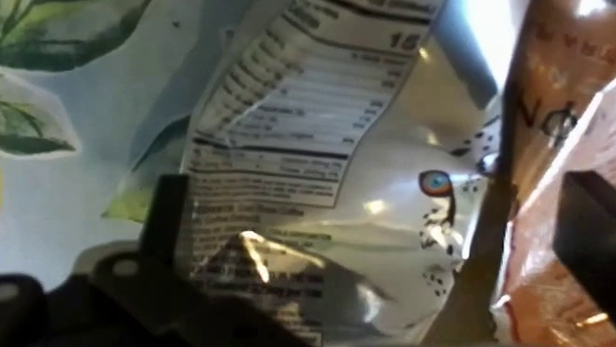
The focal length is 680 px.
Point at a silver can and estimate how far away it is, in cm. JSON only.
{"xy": [343, 137], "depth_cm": 16.1}
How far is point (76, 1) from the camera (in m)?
0.17
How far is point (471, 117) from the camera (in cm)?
16.2
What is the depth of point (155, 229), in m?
0.13
